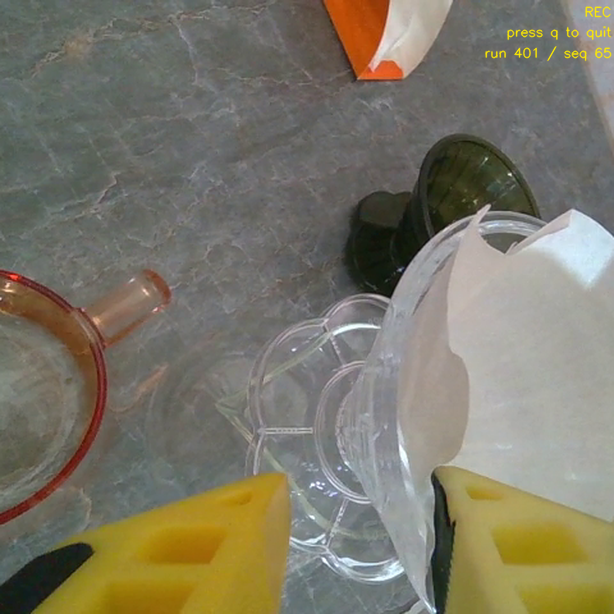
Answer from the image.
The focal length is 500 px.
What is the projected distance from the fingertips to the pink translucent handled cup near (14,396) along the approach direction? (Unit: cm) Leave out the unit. 10.5
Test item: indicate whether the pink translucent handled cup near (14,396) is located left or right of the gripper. left
